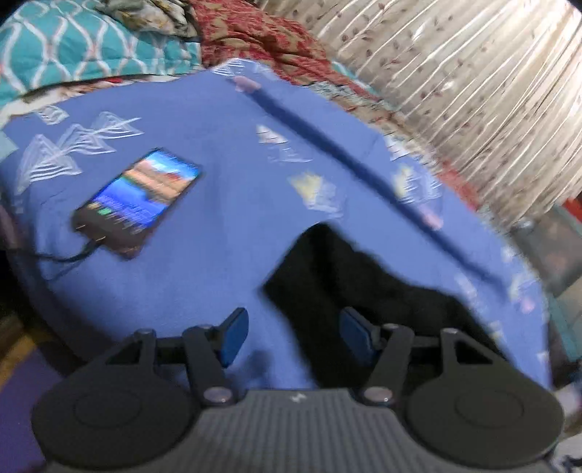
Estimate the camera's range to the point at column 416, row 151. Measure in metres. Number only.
0.772
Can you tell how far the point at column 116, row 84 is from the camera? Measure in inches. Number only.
13.6
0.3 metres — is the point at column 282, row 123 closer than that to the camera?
no
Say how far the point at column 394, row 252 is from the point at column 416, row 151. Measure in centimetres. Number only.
48.6
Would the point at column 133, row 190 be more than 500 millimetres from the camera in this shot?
no
